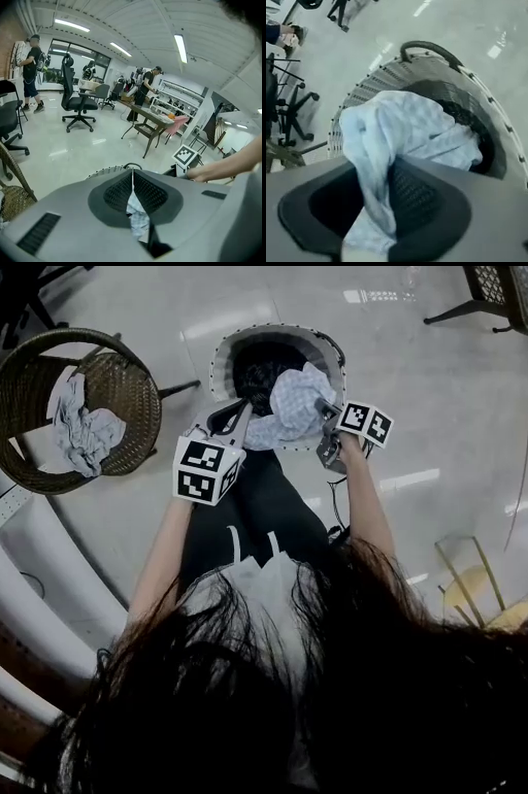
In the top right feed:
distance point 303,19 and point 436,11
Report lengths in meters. 2.639 meters or so.
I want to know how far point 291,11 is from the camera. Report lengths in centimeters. Depth: 249.0 centimeters.
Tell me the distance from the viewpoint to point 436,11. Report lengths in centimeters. 62.1 centimeters, roughly.
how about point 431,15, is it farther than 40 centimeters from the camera yes
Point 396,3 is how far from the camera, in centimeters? About 76.1 centimeters.
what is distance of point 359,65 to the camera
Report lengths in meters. About 0.916 meters from the camera.
